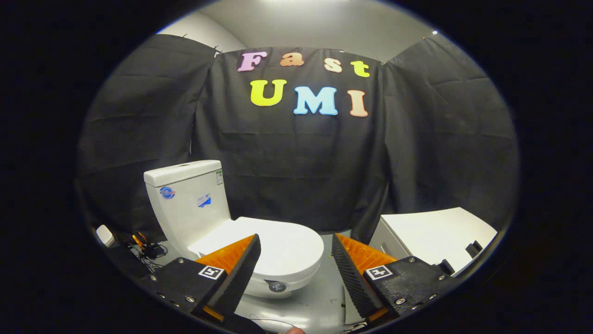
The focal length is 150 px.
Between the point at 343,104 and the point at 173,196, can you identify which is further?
the point at 343,104

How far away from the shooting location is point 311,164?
114.2 centimetres

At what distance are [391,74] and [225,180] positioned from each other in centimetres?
185.6

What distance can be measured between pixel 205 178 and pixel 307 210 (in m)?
0.87

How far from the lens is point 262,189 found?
3.791 feet

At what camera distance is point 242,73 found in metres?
1.06

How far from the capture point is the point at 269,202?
46.31 inches

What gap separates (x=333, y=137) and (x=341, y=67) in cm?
87.1

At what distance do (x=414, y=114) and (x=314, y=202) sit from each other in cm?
109.3

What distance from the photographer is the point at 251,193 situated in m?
1.16

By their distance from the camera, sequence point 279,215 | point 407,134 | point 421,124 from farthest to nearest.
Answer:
point 279,215 > point 407,134 > point 421,124

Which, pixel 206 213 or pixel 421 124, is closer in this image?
pixel 206 213

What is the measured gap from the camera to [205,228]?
1.562 feet

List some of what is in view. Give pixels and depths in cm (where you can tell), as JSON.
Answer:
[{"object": "round blue sticker", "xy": [167, 193]}, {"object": "blue-and-white sticker", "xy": [204, 200], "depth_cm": 49.0}, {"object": "toilet cistern", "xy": [185, 204], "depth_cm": 39.9}, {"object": "square coded marker", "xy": [211, 272]}, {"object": "dark round badge", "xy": [276, 287]}, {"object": "small label", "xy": [219, 176], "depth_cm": 59.6}]

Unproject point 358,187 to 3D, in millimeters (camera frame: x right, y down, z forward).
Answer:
(477, 135, 1189)

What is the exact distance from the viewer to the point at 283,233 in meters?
0.47

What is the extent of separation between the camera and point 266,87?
3.608 ft

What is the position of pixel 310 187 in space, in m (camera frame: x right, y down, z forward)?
(0.077, 0.130, 1.164)
